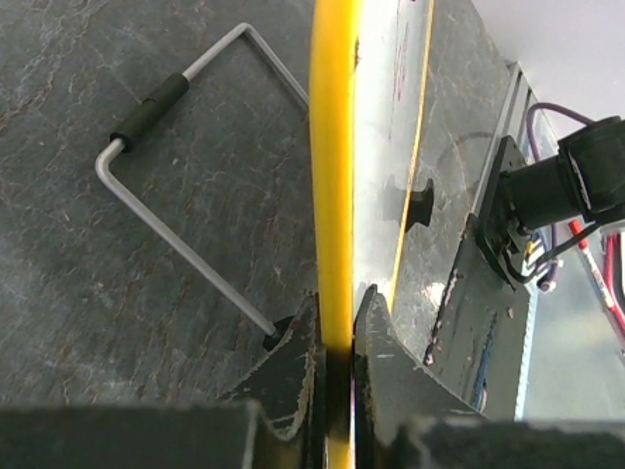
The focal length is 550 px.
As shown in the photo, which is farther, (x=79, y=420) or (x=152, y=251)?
(x=152, y=251)

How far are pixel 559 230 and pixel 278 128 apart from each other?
1.580ft

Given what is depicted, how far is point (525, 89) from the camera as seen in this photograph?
2.464ft

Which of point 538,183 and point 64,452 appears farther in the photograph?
point 538,183

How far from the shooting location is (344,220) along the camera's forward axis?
8.3cm

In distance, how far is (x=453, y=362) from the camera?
0.384m

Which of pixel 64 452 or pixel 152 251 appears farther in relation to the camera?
pixel 152 251

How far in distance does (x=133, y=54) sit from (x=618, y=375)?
68.2 cm

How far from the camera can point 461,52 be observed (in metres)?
0.602

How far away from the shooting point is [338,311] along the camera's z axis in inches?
3.79

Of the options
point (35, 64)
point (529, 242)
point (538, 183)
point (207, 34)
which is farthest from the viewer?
point (529, 242)

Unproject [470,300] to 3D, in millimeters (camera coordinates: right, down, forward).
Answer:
(126, 53, 432)

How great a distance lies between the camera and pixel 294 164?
1.050 ft

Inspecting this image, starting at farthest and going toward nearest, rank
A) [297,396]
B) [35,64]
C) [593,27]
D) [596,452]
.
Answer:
[593,27], [35,64], [297,396], [596,452]

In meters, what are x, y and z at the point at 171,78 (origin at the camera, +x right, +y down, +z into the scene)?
(-0.066, -0.073, 0.263)

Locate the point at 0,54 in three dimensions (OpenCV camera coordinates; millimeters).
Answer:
(-115, -67, 211)

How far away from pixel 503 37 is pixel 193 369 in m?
0.675

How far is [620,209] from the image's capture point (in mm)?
456

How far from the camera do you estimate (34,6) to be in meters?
0.226

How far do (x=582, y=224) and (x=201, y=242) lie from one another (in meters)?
0.630

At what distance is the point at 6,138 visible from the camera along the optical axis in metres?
0.203

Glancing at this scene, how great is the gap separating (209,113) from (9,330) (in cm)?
14.1

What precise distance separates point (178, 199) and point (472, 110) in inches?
16.26
